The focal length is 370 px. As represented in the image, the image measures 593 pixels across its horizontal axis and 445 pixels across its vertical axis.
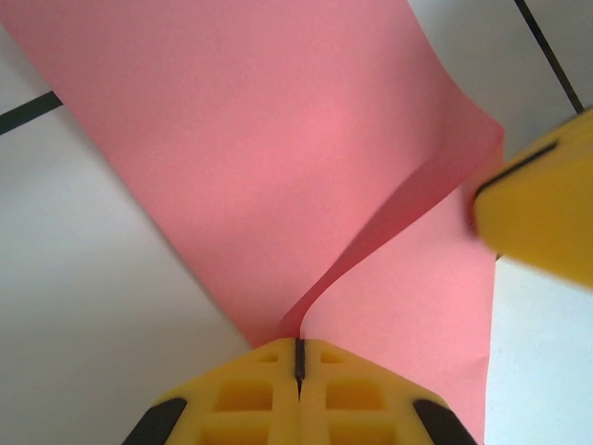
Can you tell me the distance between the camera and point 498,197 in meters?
0.08

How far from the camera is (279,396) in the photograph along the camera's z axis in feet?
0.21

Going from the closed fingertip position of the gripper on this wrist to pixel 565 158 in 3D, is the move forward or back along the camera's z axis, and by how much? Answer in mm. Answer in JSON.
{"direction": "back", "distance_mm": 24}

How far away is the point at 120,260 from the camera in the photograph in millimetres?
87

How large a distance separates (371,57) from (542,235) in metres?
0.07

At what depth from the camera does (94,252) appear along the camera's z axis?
8.5 cm

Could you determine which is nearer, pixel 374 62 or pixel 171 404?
pixel 171 404

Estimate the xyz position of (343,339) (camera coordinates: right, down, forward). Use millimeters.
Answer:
(13, 30, 97)

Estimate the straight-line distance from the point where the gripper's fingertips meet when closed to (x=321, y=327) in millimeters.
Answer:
9

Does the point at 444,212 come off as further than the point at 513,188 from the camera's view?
Yes

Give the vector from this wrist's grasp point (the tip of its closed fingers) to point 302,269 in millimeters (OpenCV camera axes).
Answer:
(1, -23, 3)

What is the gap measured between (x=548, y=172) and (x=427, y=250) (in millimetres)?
40

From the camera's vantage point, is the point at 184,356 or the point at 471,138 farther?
the point at 471,138

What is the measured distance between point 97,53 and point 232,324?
73 mm

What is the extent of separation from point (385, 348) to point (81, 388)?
0.248 ft

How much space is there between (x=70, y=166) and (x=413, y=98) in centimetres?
9.5

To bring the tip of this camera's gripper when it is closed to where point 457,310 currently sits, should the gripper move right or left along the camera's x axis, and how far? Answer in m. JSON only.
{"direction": "right", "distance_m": 0.046}

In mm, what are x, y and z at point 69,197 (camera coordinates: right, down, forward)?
(-52, -6, 85)

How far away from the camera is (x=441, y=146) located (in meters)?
0.11

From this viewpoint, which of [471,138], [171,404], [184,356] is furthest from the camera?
[471,138]

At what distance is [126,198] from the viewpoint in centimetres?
8.8

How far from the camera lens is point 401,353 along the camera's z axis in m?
0.10

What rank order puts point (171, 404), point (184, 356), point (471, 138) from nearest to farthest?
point (171, 404) → point (184, 356) → point (471, 138)

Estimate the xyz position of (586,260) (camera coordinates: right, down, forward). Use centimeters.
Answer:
(5.5, 0.7, 6.9)

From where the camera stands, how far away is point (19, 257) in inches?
3.20

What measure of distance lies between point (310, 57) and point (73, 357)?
9.6 cm

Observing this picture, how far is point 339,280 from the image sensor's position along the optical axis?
0.10 m
